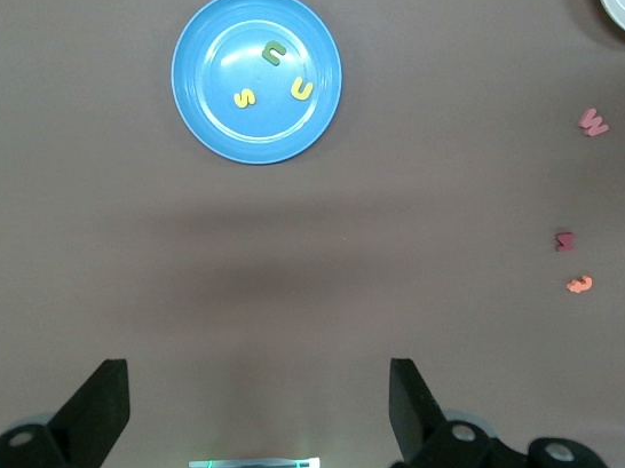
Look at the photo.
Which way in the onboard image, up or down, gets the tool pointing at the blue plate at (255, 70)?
up
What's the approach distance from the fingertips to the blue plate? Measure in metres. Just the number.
0.381
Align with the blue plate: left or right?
left
